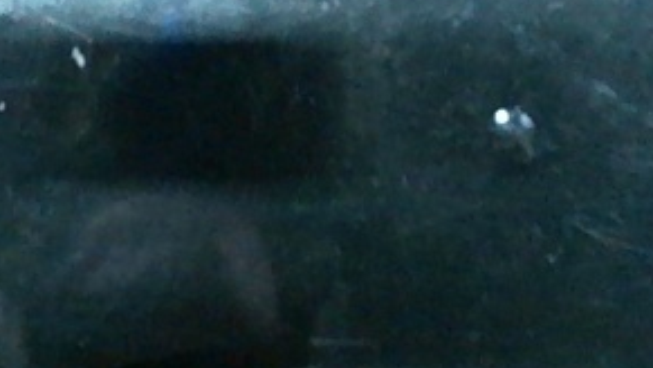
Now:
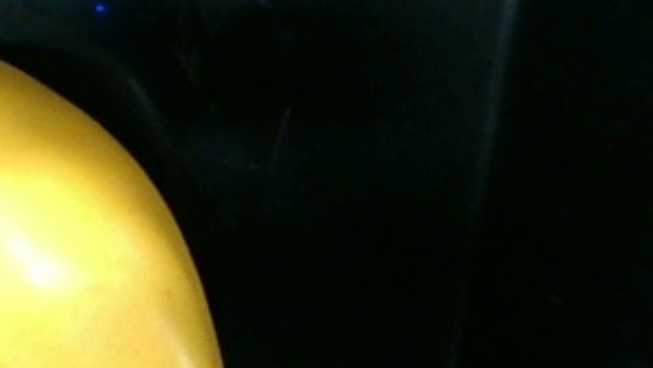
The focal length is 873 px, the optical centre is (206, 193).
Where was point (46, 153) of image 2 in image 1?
out of view
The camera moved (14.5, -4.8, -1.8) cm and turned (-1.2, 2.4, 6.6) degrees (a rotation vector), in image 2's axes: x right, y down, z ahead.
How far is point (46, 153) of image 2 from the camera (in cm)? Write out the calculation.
In image 1: out of view, so can't triangulate
Depth ≈ 12.8 cm
